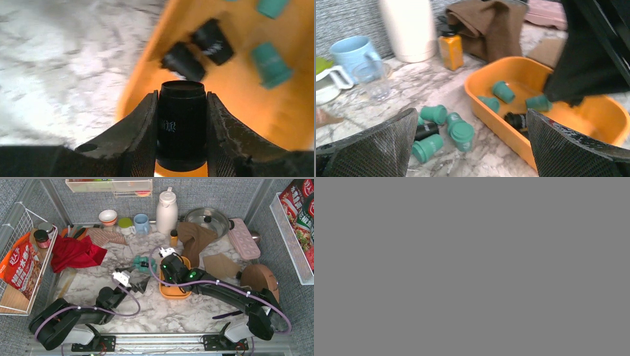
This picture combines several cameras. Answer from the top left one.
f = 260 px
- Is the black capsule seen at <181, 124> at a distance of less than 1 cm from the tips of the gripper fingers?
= Nope.
